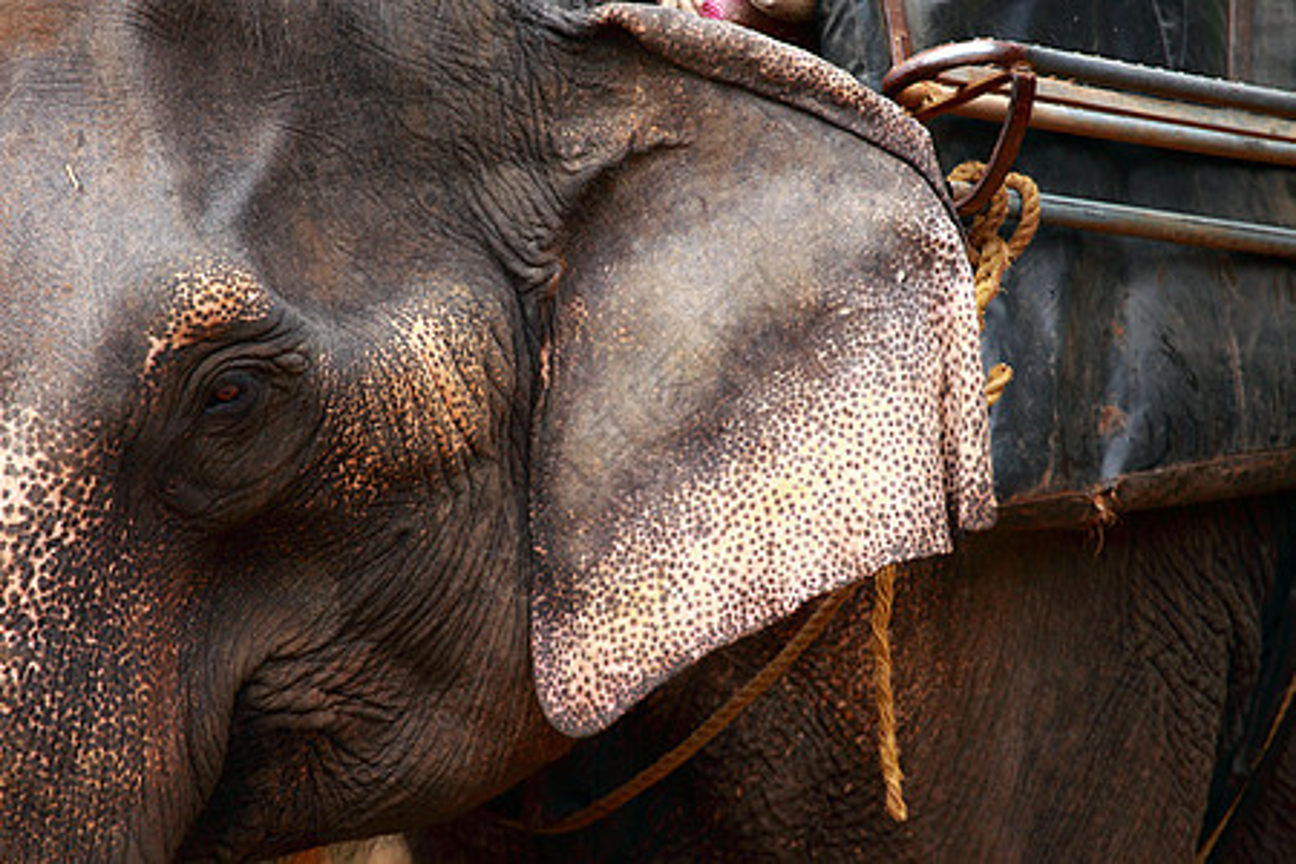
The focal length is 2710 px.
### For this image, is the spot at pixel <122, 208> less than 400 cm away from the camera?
yes

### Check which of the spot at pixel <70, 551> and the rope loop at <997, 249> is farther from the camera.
The rope loop at <997, 249> is deeper.

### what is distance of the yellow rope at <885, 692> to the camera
Approximately 300 cm.

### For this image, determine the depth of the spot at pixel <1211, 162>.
It's about 335 cm away.

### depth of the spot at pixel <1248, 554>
358 cm from the camera.

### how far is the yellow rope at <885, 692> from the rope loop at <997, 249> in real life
Close to 51 cm.

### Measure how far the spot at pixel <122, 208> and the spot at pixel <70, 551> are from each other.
Straight line: 32 cm.

